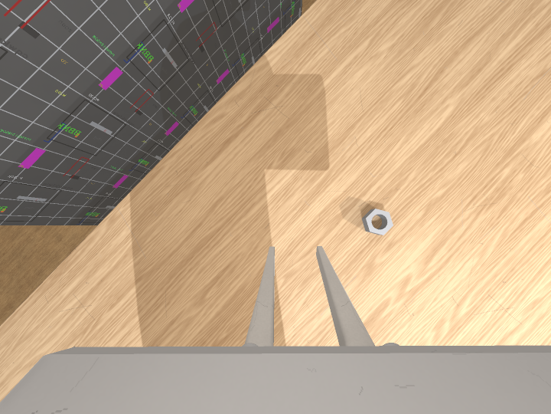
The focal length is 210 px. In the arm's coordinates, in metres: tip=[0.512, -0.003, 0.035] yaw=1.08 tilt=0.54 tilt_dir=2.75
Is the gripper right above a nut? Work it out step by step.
Nut: at (384, 218)
Spot straight below the gripper: (292, 238)
Offset right in the picture ≈ 0.101 m
Offset up in the picture ≈ 0.021 m
Picture right, in the arm's axes = (cos(yaw), sin(yaw)) = (cos(1.08), sin(1.08)) = (0.471, 0.882)
Picture up, in the arm's axes = (-sin(yaw), cos(yaw)) = (-0.882, 0.471)
Move = offset right × picture right + offset up × picture up = 0.101 × (0.471, 0.882) + 0.021 × (-0.882, 0.471) = (0.029, 0.099) m
New position = tip + move = (0.512, -0.003) + (0.029, 0.099) = (0.541, 0.096) m
Distance to move = √(0.029² + 0.099²) = 0.103 m
Lined up (within 0.02 m)? 0.103 ≥ 0.02, so no
